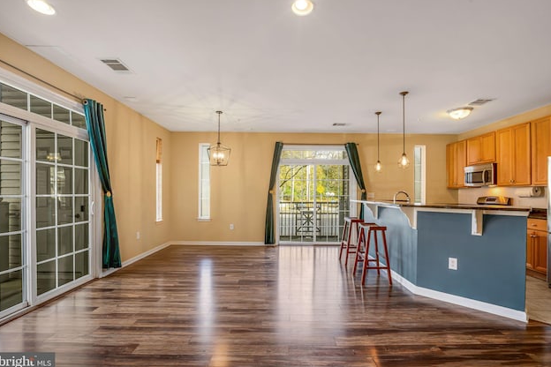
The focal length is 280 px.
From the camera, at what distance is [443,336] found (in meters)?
2.52

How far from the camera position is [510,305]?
9.58 feet

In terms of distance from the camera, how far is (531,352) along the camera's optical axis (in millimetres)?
2286

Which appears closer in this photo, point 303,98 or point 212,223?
point 303,98

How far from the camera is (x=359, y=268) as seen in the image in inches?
185

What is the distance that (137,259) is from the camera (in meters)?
5.19

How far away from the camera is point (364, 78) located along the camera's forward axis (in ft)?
11.7

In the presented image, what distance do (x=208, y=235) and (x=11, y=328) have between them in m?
4.25

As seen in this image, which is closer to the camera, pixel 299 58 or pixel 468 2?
pixel 468 2

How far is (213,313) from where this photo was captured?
9.69 ft

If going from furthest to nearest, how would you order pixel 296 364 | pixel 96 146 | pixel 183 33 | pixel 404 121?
pixel 404 121, pixel 96 146, pixel 183 33, pixel 296 364

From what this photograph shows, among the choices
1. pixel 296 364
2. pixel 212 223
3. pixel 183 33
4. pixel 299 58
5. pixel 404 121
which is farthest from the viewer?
pixel 212 223

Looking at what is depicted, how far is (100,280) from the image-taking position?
401cm

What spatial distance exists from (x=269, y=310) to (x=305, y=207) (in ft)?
13.1

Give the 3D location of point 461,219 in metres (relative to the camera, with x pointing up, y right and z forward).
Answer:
(-0.41, 2.14, 3.25)

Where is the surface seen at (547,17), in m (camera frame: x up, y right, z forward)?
(1.35, 2.21, 2.30)

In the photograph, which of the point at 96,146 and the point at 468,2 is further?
the point at 96,146

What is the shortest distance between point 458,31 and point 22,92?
168 inches

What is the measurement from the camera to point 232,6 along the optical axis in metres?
2.21

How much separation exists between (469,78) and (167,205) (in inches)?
240

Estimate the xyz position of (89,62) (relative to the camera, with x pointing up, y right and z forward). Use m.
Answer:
(1.37, -2.10, 3.22)

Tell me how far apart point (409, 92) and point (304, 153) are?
3.15 metres

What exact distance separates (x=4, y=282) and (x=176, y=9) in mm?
3051
